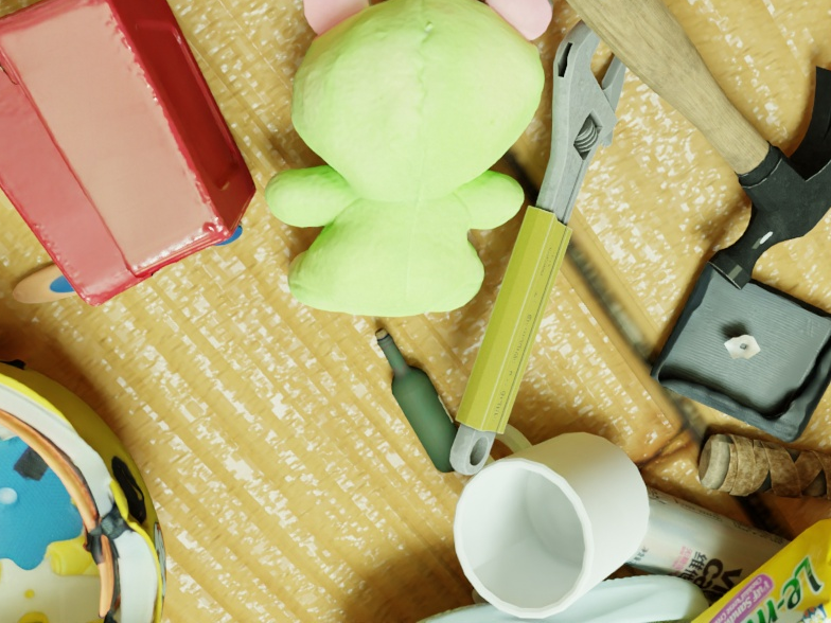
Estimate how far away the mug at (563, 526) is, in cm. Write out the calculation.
Edges: (469, 582), (631, 459)
Actual span across the line of sight ≈ 12.5 cm
Span in the image = √((631 - 469)² + (582 - 459)²) = 203 px
Focal length ≈ 970 px
Depth = focal length × actual span / span in the image = 970 × 12.5 / 203 = 59.7 cm
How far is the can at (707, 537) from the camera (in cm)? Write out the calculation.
Edges: (648, 489), (787, 543)
Actual span across the line of sight ≈ 10.2 cm
Span in the image = √((787 - 648)² + (543 - 489)²) = 149 px
Depth = focal length × actual span / span in the image = 970 × 10.2 / 149 = 66.4 cm
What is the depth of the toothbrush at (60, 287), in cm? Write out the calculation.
Edges: (12, 292), (242, 234)
Actual span across the line of sight ≈ 13.7 cm
Span in the image = √((242 - 12)² + (292 - 234)²) = 237 px
Depth = focal length × actual span / span in the image = 970 × 13.7 / 237 = 56.1 cm
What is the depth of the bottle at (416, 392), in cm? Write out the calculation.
Edges: (376, 331), (452, 469)
Actual span across the line of sight ≈ 9.9 cm
Span in the image = √((452 - 376)² + (469 - 331)²) = 158 px
Depth = focal length × actual span / span in the image = 970 × 9.9 / 158 = 60.8 cm
